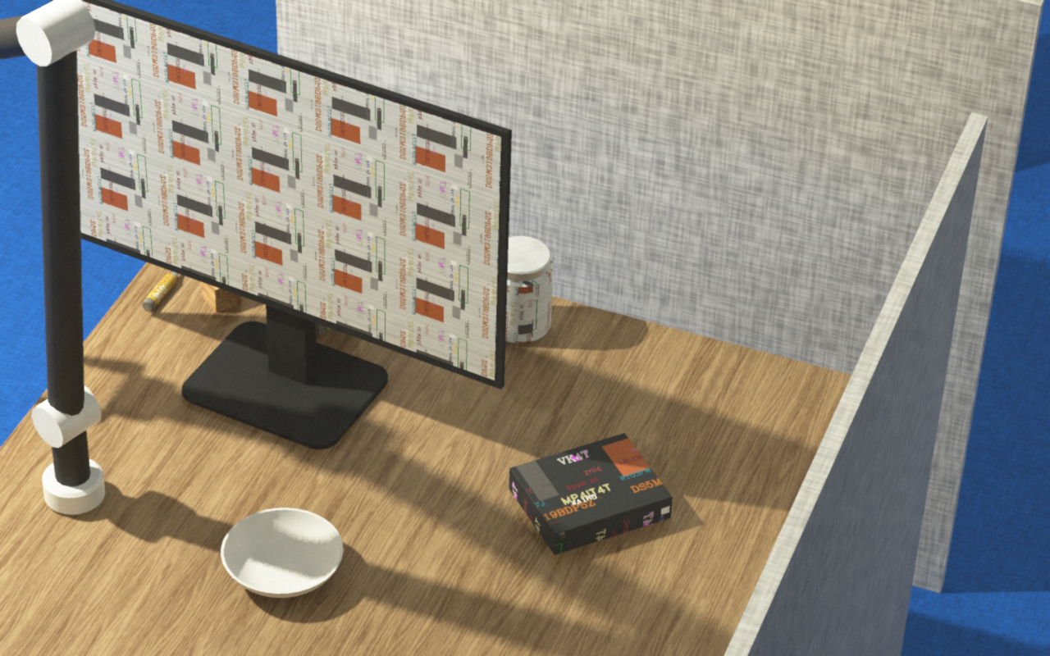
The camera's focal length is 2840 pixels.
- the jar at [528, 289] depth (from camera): 356 centimetres.
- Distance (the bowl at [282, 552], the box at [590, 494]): 37 centimetres.
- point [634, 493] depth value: 336 centimetres.
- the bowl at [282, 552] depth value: 331 centimetres.
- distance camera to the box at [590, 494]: 336 centimetres.
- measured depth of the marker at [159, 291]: 365 centimetres.
